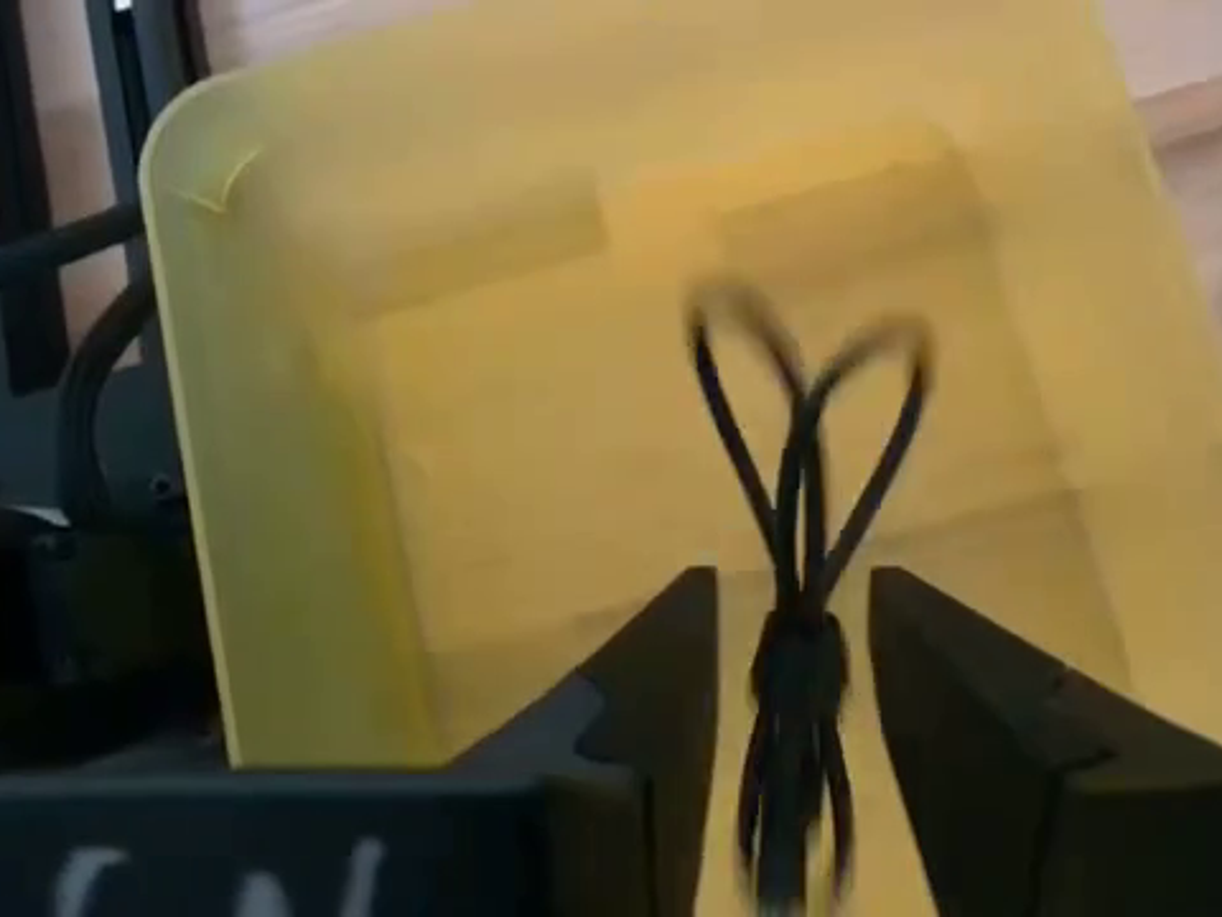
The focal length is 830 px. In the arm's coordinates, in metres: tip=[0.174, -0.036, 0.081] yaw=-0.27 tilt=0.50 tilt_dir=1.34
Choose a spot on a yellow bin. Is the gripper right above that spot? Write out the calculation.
Yellow bin: pixel (311, 485)
Spot straight below the gripper: (778, 600)
Gap right in the image: about -0.110 m
Gap up in the image: about 0.028 m
Image right, in the arm's axes = (cos(yaw), sin(yaw)) = (cos(-0.27), sin(-0.27)) = (0.964, -0.267)
Image up, in the arm's axes = (-sin(yaw), cos(yaw)) = (0.267, 0.964)
Move = gap right * image right + gap up * image up = -0.110 * (0.964, -0.267) + 0.028 * (0.267, 0.964) = (-0.099, 0.056) m
Target = tip + move = (0.174, -0.036) + (-0.099, 0.056) = (0.075, 0.020) m
Length of the move = sqrt((-0.099)^2 + 0.056^2) = 0.114 m
Lined up (within 0.02 m)? 0.114 >= 0.02, so no
